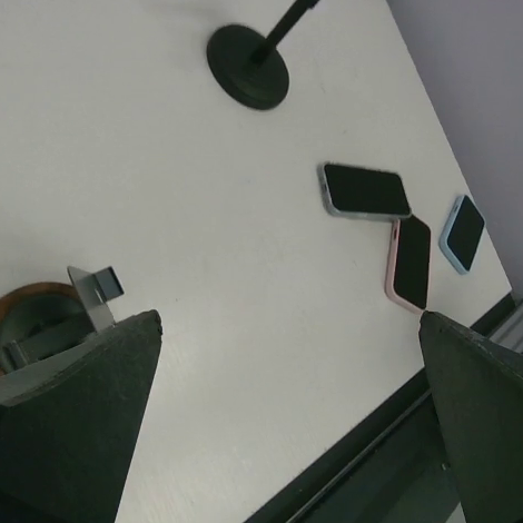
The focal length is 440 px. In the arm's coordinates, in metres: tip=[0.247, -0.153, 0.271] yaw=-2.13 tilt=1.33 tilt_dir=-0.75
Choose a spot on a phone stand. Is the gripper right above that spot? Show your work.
Phone stand: at (47, 324)
Going straight down, the gripper lands at: (89, 387)
Offset right in the image ≈ -0.040 m
Offset up in the image ≈ 0.042 m
Image right, in the arm's axes = (cos(yaw), sin(yaw)) = (cos(-2.13), sin(-2.13)) = (-0.531, -0.848)
Image up, in the arm's axes = (-sin(yaw), cos(yaw)) = (0.848, -0.531)
Move = offset right × image right + offset up × image up = -0.040 × (-0.531, -0.848) + 0.042 × (0.848, -0.531) = (0.057, 0.012) m
New position = tip + move = (0.247, -0.153) + (0.057, 0.012) = (0.304, -0.141) m
Length of the move = √(0.057² + 0.012²) = 0.058 m
Lined up (within 0.02 m)? 0.058 ≥ 0.02, so no
